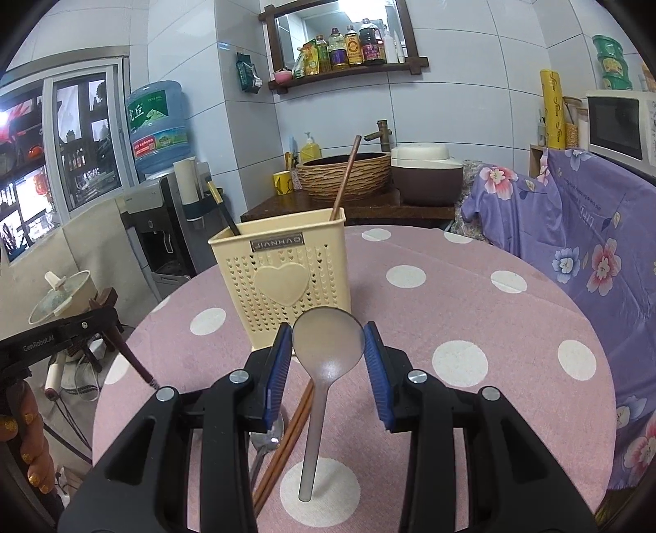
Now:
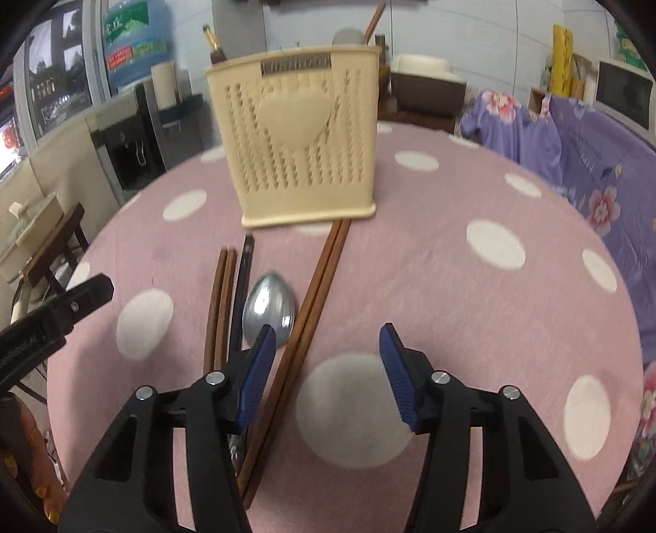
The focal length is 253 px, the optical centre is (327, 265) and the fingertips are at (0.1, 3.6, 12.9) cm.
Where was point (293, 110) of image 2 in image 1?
[279, 278]
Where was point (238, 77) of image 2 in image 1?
[235, 252]
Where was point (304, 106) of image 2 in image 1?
[287, 275]
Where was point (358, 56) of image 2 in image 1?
[325, 230]
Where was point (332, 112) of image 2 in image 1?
[309, 278]
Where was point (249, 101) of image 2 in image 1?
[246, 271]
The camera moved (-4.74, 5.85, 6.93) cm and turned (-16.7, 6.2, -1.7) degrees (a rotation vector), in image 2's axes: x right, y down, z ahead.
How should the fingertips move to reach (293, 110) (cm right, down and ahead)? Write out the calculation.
Match in image 1: (279, 278)
Lens distortion: too large to triangulate
Estimated depth ≈ 16.3 cm
Right of the camera ≈ -2.6 cm
Down from the camera ≈ -11.7 cm
Offset = (right, down, depth) − fingertips = (-2.6, -11.7, 16.3) − (0.1, 3.6, 12.9) = (-2.7, -15.3, 3.4) cm
Between the fingers? no
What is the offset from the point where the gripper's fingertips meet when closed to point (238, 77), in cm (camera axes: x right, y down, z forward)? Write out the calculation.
Match in image 1: (235, 252)
Lens distortion: too large to triangulate
Estimated depth ≈ 14.2 cm
Right of the camera ≈ -6.7 cm
Down from the camera ≈ -14.1 cm
Offset = (right, down, depth) − fingertips = (-6.7, -14.1, 14.2) − (0.1, 3.6, 12.9) = (-6.8, -17.7, 1.3) cm
Between the fingers? no
